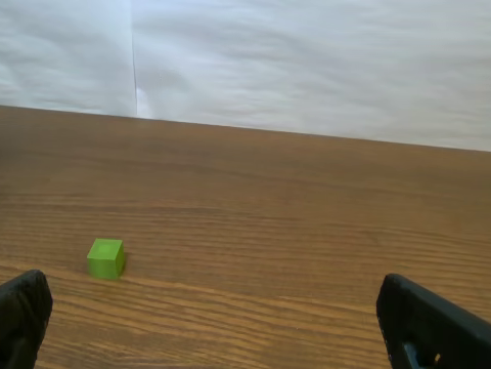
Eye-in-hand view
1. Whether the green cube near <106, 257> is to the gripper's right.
Nope.
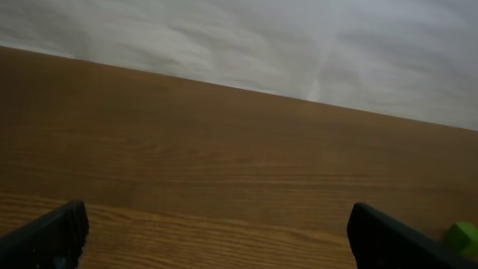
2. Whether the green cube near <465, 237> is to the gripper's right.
Yep.
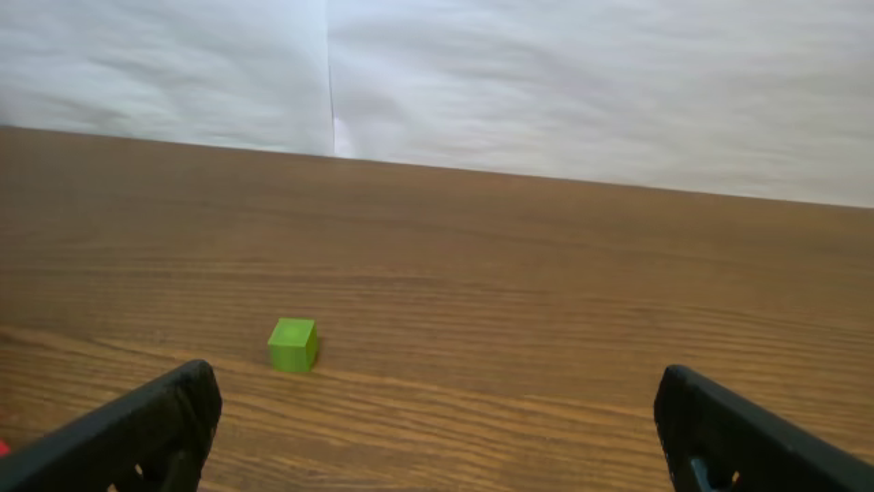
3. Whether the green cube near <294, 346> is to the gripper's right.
Nope.
